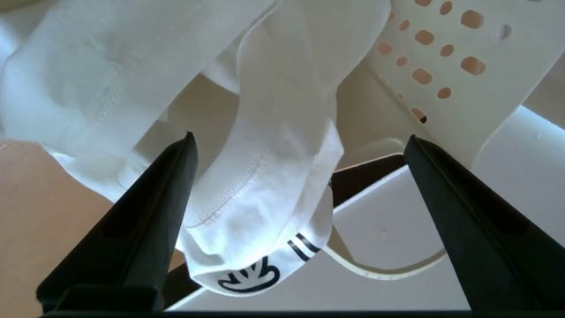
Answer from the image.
- Is the camera more than 10 centimeters away from the surface at (478, 105)? Yes or no?
- yes
- depth from camera for the surface at (538, 143)
[centimetres]
- 59 centimeters
- Give me the depth of the surface at (321, 294). [centimetres]
- 59 centimeters
- Less than 80 centimeters from the camera: is that where the surface at (517, 144) is? Yes or no?
- yes
- How far does the surface at (407, 255) lie from the point of view of this shot, in centimetres?
- 57 centimeters
- Determine the distance from the surface at (339, 299) to the surface at (478, 105). [centimetres]
- 46 centimeters
